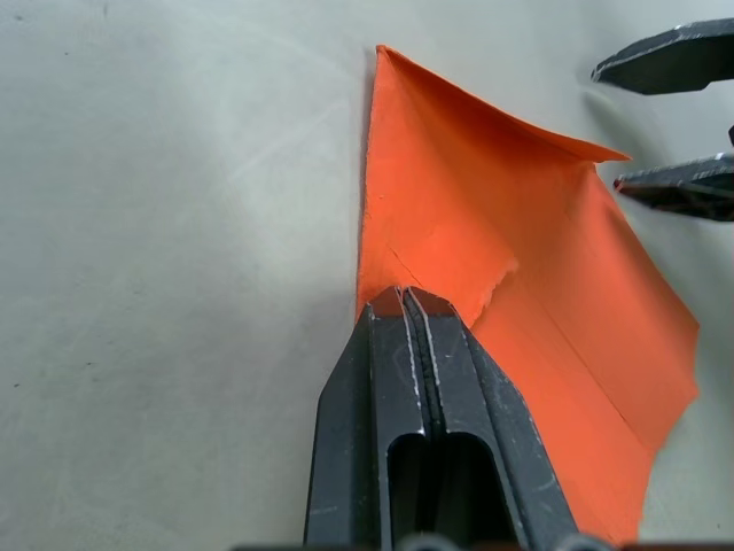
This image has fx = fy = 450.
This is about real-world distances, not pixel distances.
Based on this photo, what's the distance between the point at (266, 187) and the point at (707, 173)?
6.2 inches.
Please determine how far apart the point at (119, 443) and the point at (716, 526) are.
7.4 inches.
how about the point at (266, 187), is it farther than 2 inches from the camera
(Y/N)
Y.
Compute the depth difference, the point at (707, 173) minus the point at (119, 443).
3.4 inches.
